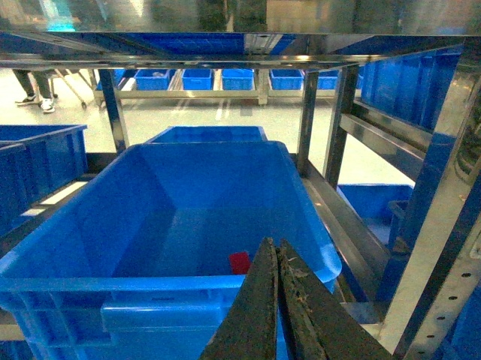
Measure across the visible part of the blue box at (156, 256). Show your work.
Actual span ≈ 36.6 cm
Edge pixels: (20, 326), (302, 182)
Apparent span = sqrt((302 - 20)^2 + (326 - 182)^2) = 317 px
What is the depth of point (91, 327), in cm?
28.1
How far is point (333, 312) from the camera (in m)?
0.068
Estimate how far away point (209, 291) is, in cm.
25.7
